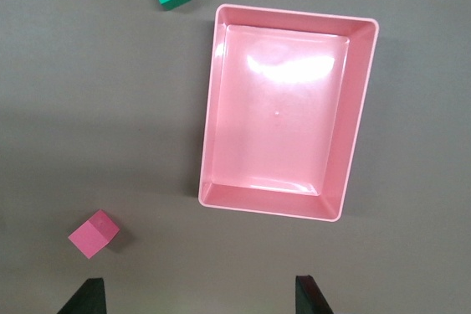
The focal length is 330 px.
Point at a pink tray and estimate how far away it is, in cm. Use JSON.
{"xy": [289, 71], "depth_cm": 58.5}
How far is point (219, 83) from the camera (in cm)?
58.9
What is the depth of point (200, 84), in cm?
60.2
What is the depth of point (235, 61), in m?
0.588
